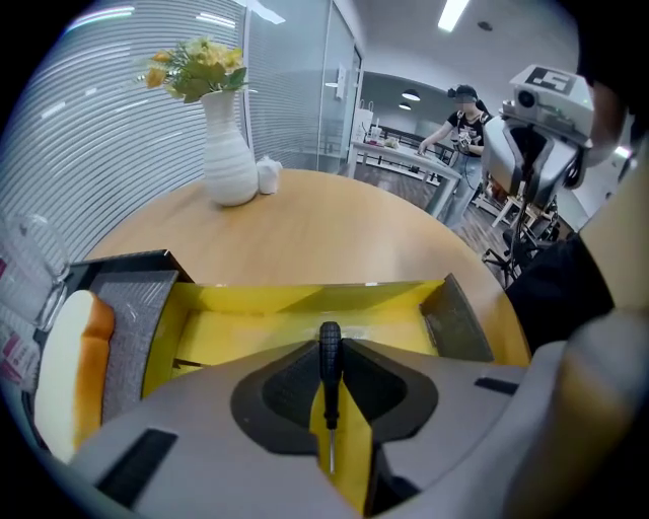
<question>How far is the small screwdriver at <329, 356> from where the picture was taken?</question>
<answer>10 centimeters</answer>
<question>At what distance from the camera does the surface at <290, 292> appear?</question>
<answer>11 centimeters</answer>
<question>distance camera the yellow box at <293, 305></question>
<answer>12 centimeters</answer>
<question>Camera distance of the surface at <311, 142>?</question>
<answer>137 centimeters</answer>
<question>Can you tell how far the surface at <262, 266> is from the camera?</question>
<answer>17 centimeters</answer>
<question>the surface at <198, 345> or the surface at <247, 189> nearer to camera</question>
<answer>the surface at <198, 345></answer>
